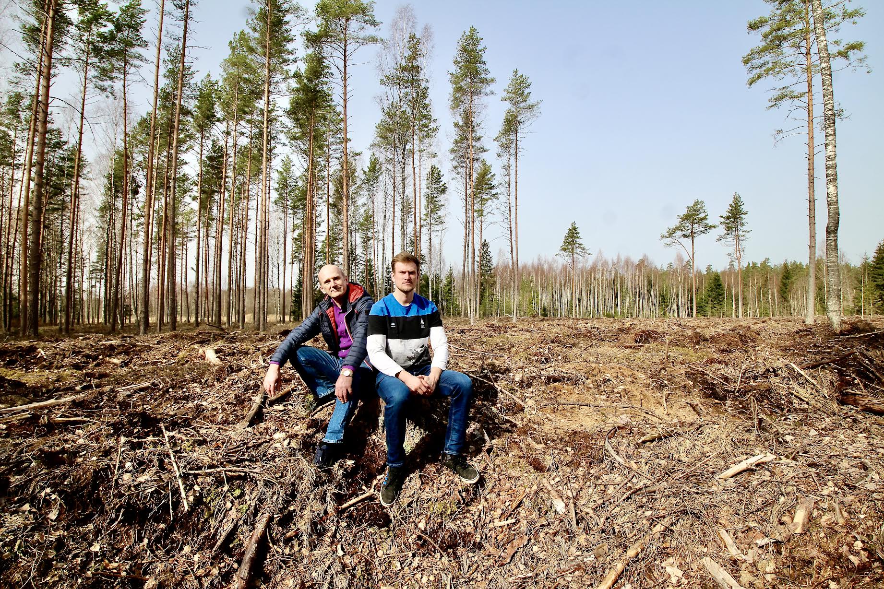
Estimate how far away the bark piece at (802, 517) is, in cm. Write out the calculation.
Opposite edges: (808, 497), (796, 533)
Actual span ≈ 27.1 cm
Span in pixels = √((808 − 796)² + (533 − 497)²) = 38 px
Focal length ≈ 340 px
Distance from the camera = focal length × actual span ÷ span in pixels = 340 × 27.1 ÷ 38 = 242.5 cm
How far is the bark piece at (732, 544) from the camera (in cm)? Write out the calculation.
Opposite edges: (718, 529), (741, 560)
Actual span ≈ 26.6 cm
Span in pixels = √((741 − 718)² + (560 − 529)²) = 39 px
Distance from the camera = focal length × actual span ÷ span in pixels = 340 × 26.6 ÷ 39 = 231.9 cm
